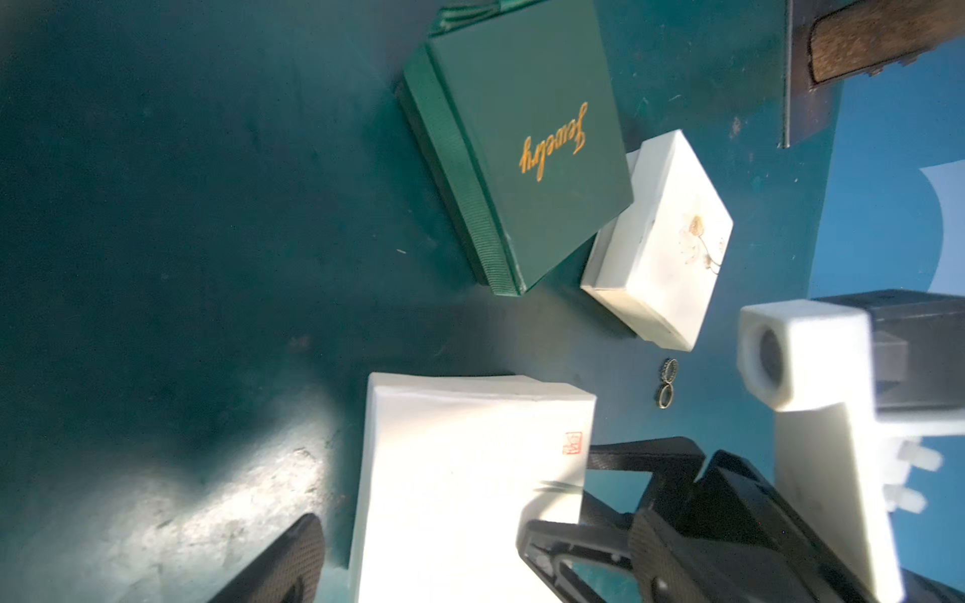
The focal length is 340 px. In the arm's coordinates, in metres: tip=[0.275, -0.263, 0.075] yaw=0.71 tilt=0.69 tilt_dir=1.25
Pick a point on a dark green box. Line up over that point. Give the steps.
Dark green box: pixel (504, 91)
Going straight down, the gripper lands at: (443, 477)
Gap right in the image ~ 0.028 m
Gap up in the image ~ 0.121 m
Image right, in the arm's axes = (cos(yaw), sin(yaw)) = (cos(0.71), sin(0.71)) = (0.758, 0.652)
Image up, in the arm's axes = (-sin(yaw), cos(yaw)) = (-0.652, 0.758)
Move = gap right * image right + gap up * image up = 0.028 * (0.758, 0.652) + 0.121 * (-0.652, 0.758) = (-0.058, 0.110) m
Target = tip + move = (0.275, -0.263) + (-0.058, 0.110) = (0.217, -0.153) m
Length of the move = sqrt((-0.058)**2 + 0.110**2) = 0.124 m
Lined up before the move (within 0.02 m)? 0.124 >= 0.02, so no
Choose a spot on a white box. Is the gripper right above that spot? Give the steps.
White box: pixel (655, 262)
Going straight down, the gripper lands at: (443, 477)
Gap right in the image ~ 0.130 m
Gap up in the image ~ 0.067 m
Image right, in the arm's axes = (cos(yaw), sin(yaw)) = (cos(0.71), sin(0.71)) = (0.758, 0.652)
Image up, in the arm's axes = (-sin(yaw), cos(yaw)) = (-0.652, 0.758)
Move = gap right * image right + gap up * image up = 0.130 * (0.758, 0.652) + 0.067 * (-0.652, 0.758) = (0.055, 0.136) m
Target = tip + move = (0.275, -0.263) + (0.055, 0.136) = (0.330, -0.127) m
Length of the move = sqrt(0.055**2 + 0.136**2) = 0.147 m
Lined up (within 0.02 m)? 0.147 >= 0.02, so no
